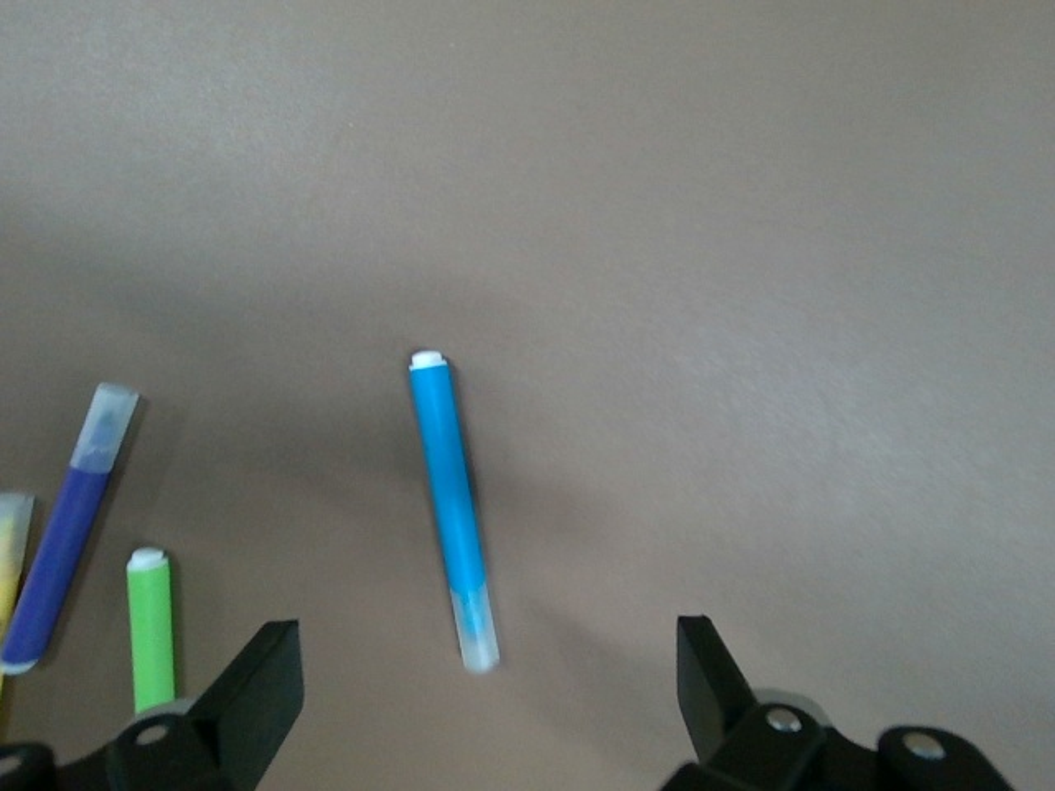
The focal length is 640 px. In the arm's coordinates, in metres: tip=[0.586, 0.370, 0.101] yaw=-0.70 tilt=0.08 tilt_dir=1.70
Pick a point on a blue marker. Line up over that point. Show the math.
Blue marker: at (450, 503)
Going straight down, the gripper lands at: (518, 524)
Offset right in the image ≈ -0.026 m
Offset up in the image ≈ 0.012 m
Image right, in the arm's axes = (cos(yaw), sin(yaw)) = (cos(-0.70), sin(-0.70)) = (0.765, -0.644)
Image up, in the arm's axes = (-sin(yaw), cos(yaw)) = (0.644, 0.765)
Move = offset right × image right + offset up × image up = -0.026 × (0.765, -0.644) + 0.012 × (0.644, 0.765) = (-0.012, 0.026) m
Target = tip + move = (0.586, 0.370) + (-0.012, 0.026) = (0.574, 0.396) m
Length of the move = √((-0.012)² + 0.026²) = 0.029 m
Lined up before moving (within 0.02 m)? 0.029 ≥ 0.02, so no
